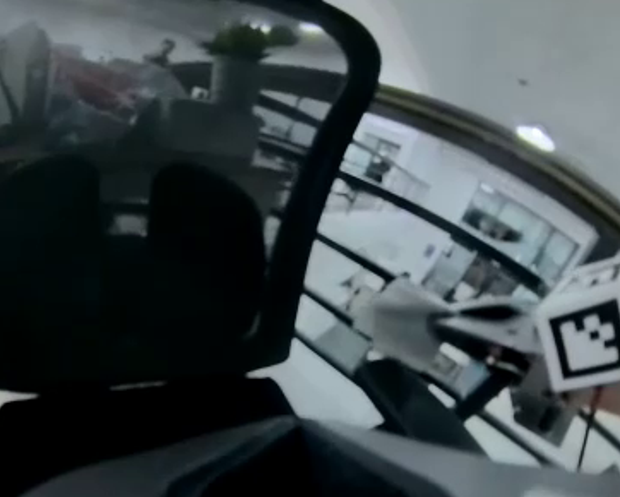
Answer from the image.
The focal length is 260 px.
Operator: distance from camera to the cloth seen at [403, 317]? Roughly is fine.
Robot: 29 centimetres from the camera.
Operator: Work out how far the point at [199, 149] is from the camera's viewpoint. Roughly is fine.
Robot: About 25 centimetres from the camera.
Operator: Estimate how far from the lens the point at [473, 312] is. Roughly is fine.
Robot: About 25 centimetres.
